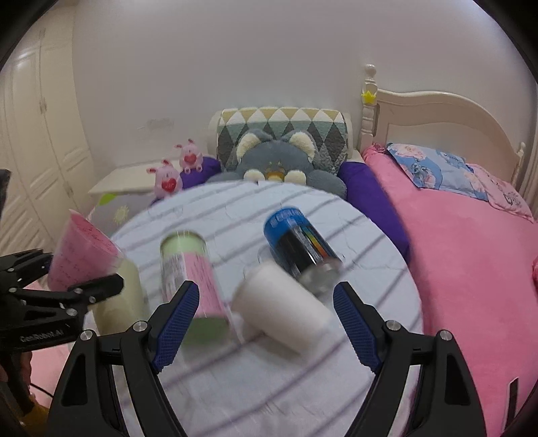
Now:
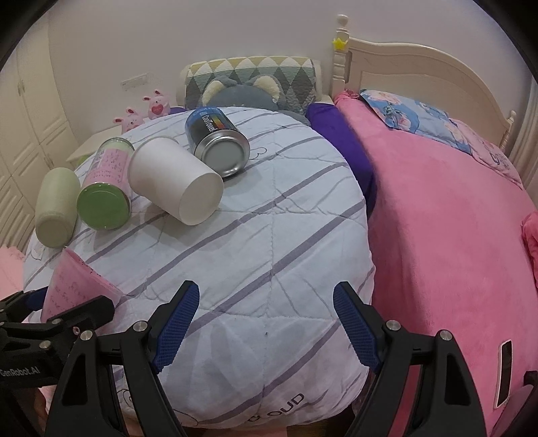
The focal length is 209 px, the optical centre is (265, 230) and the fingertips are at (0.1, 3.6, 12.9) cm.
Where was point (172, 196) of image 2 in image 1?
[293, 335]
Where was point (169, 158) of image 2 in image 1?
[287, 297]
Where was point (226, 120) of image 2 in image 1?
[318, 236]
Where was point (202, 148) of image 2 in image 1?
[308, 278]
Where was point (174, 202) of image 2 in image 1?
[294, 339]
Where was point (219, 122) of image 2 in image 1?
[317, 243]
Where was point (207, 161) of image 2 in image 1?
[310, 286]
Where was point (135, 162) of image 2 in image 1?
[245, 295]
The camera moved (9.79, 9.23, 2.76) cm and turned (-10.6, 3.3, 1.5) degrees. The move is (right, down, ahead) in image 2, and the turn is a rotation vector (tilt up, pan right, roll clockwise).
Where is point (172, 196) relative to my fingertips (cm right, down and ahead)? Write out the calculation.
Same point in image 1: (293, 335)
Lens distortion: too large to triangulate
Depth by eye ≈ 15.5 cm
Right of the camera ≈ -7.5 cm
Down from the camera ≈ -2.7 cm
Offset = (right, down, depth) - fingertips = (-7.5, -2.7, 15.5) - (0.1, 3.6, 12.9) = (-7.6, -6.3, 2.6) cm
If I closed now, would that point be between the fingertips? no
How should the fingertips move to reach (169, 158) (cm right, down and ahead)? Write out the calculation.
Same point in image 1: (287, 297)
Lens distortion: too large to triangulate
Depth by eye ≈ 16.3 cm
Right of the camera ≈ -8.5 cm
Down from the camera ≈ -6.4 cm
Offset = (right, down, depth) - fingertips = (-8.5, -6.4, 16.3) - (0.1, 3.6, 12.9) = (-8.6, -10.0, 3.4) cm
If I closed now, would that point be between the fingertips? no
